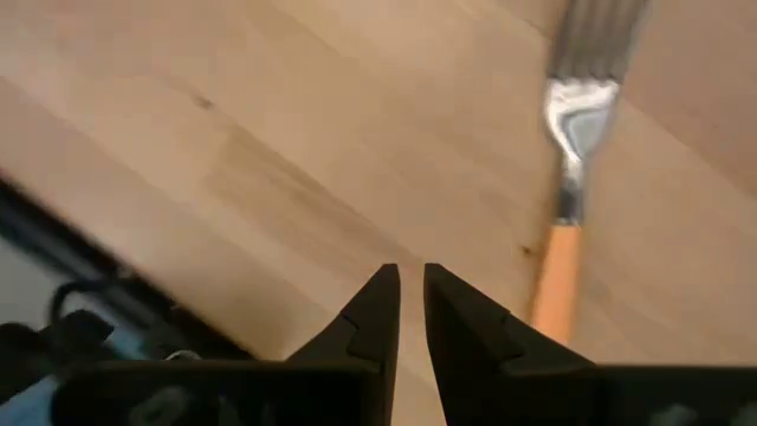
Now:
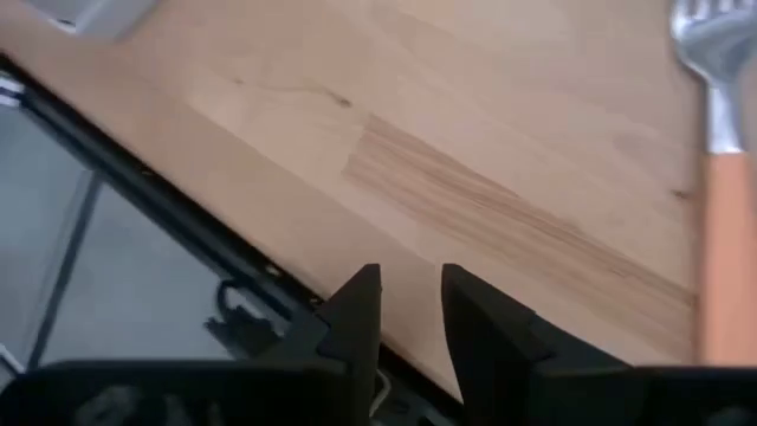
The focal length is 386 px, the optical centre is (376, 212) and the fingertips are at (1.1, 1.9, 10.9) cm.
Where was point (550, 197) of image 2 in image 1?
[412, 236]
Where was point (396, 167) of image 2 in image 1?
[262, 184]
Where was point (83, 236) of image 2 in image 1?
out of view
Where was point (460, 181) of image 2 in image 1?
[325, 208]
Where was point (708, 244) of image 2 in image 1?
[541, 296]
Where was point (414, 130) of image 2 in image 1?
[283, 148]
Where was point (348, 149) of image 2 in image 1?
[209, 157]
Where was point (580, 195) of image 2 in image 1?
[440, 239]
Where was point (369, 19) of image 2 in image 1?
[241, 10]
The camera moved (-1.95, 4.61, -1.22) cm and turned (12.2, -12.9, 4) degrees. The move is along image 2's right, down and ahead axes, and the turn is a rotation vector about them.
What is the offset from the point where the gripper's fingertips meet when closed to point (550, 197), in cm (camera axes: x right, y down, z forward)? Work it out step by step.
Same point in image 1: (412, 236)
Lens distortion: small
Corrected for the turn = (412, 236) rotated by (-12.2, 12.9, -4) degrees = (511, 319)
Parallax in y = 319 - 197 = 122 px
Pixels from centre = 319 - 212 = 107 px
Depth = (focal length * move down - pixels from centre * move ahead) / parallax = (386 * 4.61 - 107 * (-1.22)) / 122 = (1779.46 - (-130.54)) / 122 = 1910 / 122 = 15.7 cm
Right of the camera = (x - centre x) * depth / focal length = (550 - 376) * 15.7 / 386 = 7.1 cm
Down from the camera = (y - centre y) * depth / focal length = (197 - 212) * 15.7 / 386 = -0.6 cm
From the fingertips = (right, down, depth) - fingertips = (7.1, -0.6, 15.7) - (1.1, 1.9, 10.9) = (6.0, -2.5, 4.8) cm
Would the fingertips close on that exact spot? no
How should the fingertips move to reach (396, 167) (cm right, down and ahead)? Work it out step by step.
Same point in image 1: (262, 184)
Lens distortion: small
Corrected for the turn = (262, 184) rotated by (-12.2, 12.9, -4) degrees = (353, 271)
Parallax in y = 271 - 167 = 104 px
Pixels from centre = 271 - 212 = 59 px
Depth = (focal length * move down - pixels from centre * move ahead) / parallax = (386 * 4.61 - 59 * (-1.22)) / 104 = (1779.46 - (-71.98)) / 104 = 1851.44 / 104 = 17.8 cm
Right of the camera = (x - centre x) * depth / focal length = (396 - 376) * 17.8 / 386 = 0.9 cm
Down from the camera = (y - centre y) * depth / focal length = (167 - 212) * 17.8 / 386 = -2.1 cm
From the fingertips = (right, down, depth) - fingertips = (0.9, -2.1, 17.8) - (1.1, 1.9, 10.9) = (-0.2, -4.0, 6.9) cm
Would the fingertips close on that exact spot? no
